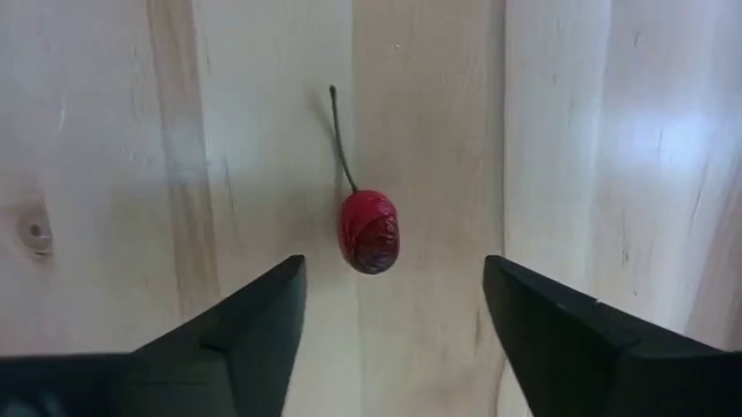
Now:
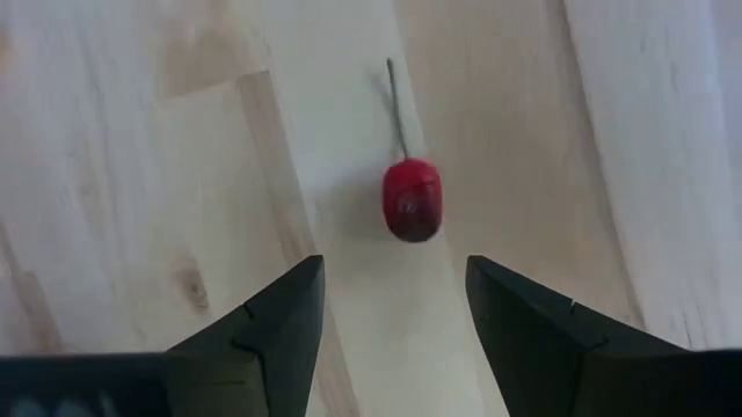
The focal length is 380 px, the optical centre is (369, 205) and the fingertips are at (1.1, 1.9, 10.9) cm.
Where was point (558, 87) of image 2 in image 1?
[485, 94]
